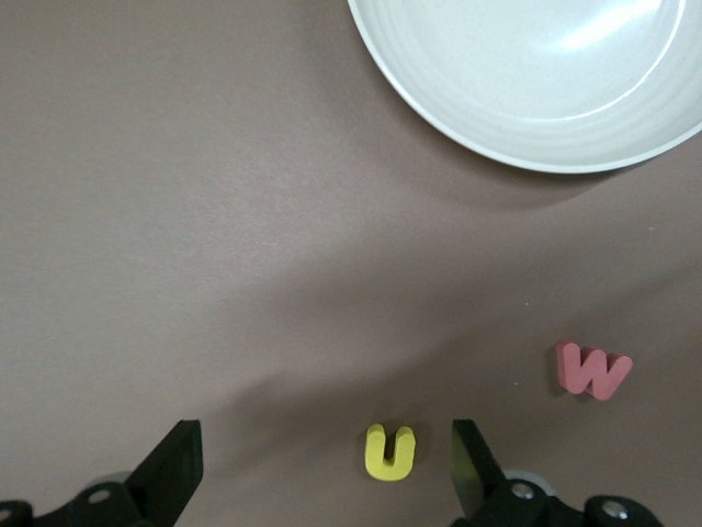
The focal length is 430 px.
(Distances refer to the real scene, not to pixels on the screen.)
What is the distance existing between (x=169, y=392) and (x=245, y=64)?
0.527ft

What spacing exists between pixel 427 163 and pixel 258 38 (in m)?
0.099

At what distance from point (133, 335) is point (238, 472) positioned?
0.276ft

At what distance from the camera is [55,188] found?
0.650 feet

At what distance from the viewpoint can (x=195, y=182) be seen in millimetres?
201

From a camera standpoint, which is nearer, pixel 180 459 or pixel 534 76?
pixel 180 459

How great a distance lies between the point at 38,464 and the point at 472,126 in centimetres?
25.8

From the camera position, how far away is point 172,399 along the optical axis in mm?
204

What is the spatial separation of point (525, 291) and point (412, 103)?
10.5cm

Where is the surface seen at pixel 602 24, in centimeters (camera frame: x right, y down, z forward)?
(11.7, -11.5, 19.9)

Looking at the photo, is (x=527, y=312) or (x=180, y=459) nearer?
(x=180, y=459)

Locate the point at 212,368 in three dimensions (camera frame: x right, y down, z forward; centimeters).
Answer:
(-6.9, 4.8, 20.5)

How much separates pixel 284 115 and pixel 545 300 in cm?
15.5

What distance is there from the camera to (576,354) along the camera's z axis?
0.671 ft

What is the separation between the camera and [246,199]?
0.202 metres

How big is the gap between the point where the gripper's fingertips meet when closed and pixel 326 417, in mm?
45

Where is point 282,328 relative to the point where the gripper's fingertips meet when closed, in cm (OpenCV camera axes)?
(-2.4, -3.3, 4.1)

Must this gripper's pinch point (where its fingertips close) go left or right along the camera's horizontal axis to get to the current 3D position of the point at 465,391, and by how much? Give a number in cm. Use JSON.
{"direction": "right", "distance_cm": 6.5}

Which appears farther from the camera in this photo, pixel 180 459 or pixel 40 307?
pixel 40 307

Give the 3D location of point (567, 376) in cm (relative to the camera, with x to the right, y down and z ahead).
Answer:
(10.3, 5.2, 20.4)

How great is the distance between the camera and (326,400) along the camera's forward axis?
0.208 metres

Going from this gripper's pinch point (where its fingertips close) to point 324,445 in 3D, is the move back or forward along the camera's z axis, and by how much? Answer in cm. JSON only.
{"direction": "forward", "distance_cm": 4.4}

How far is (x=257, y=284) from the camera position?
0.669 ft

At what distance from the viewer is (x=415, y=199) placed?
0.205 m

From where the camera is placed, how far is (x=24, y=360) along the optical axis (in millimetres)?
201
